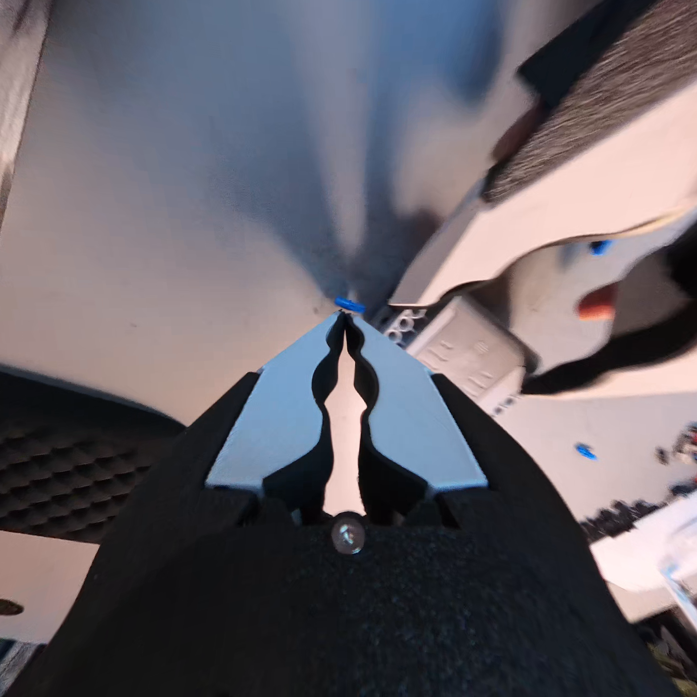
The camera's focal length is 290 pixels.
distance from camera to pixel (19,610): 28.8 centimetres
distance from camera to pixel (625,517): 27.5 centimetres
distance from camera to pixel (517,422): 20.8 centimetres
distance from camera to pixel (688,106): 5.1 centimetres
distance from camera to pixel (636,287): 11.9 centimetres
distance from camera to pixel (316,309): 15.7 centimetres
